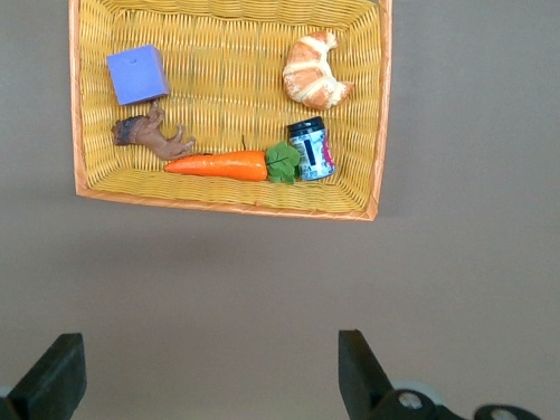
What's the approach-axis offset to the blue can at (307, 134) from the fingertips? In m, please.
Close to 0.411 metres.
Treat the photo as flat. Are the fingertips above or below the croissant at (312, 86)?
The fingertips appear below the croissant at (312, 86) in the photo.
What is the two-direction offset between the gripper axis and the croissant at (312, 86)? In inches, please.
It's 4.1 inches to the right and 5.3 inches up in the gripper's frame.
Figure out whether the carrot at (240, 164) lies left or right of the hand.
I'm going with right.
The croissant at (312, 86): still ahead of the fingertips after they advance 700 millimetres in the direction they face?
nope
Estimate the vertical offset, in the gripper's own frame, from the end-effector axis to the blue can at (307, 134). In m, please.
The up/down move of the end effector in its own frame that lines it up with the blue can at (307, 134) is 0.072 metres up.
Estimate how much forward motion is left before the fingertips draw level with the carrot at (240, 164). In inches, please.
16.9 inches in the pointing direction.
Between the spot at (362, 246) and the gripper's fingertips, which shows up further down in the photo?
The gripper's fingertips are further down in the photo.
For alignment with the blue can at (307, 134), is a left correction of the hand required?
nope
